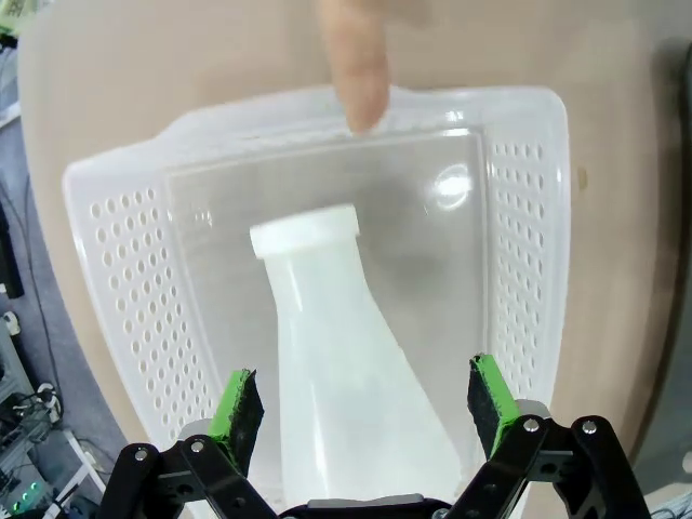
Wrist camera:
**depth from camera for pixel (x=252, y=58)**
19.0 cm

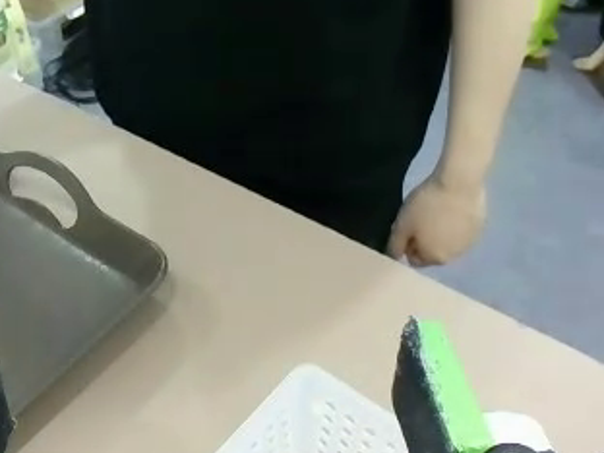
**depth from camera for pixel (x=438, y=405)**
11.1 cm

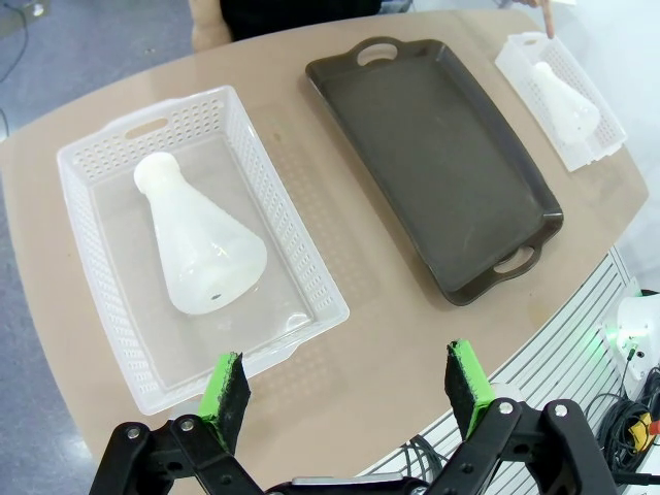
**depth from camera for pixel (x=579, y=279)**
53.2 cm

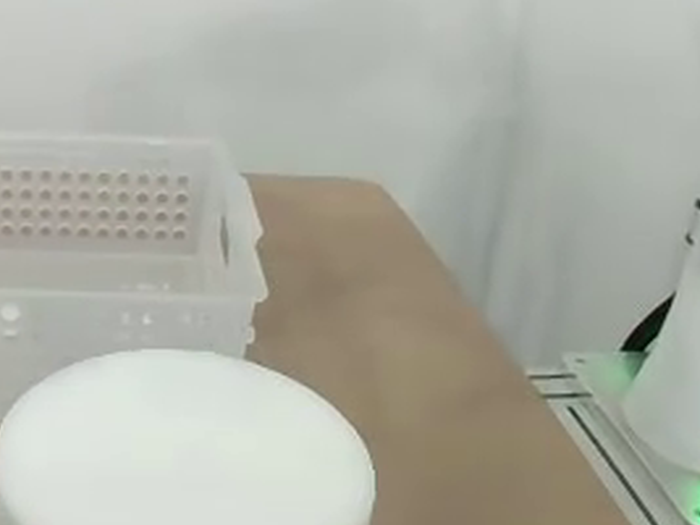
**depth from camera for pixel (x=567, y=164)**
151.7 cm

